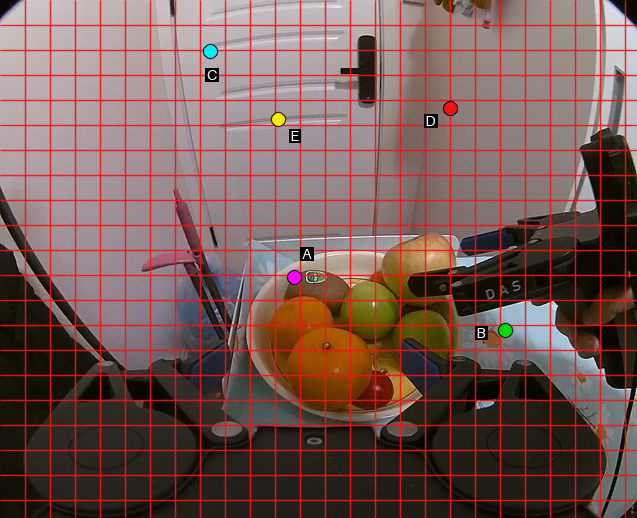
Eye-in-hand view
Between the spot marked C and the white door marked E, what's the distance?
Approximately 0.402 metres.
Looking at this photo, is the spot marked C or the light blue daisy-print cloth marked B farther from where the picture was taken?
The spot marked C is further away.
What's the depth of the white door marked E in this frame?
About 1.035 metres from the camera.
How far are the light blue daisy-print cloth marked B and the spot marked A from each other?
My estimate is 0.250 metres.
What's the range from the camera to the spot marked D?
Somewhere near 0.808 metres.
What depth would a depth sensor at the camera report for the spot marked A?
Approximately 0.310 metres.
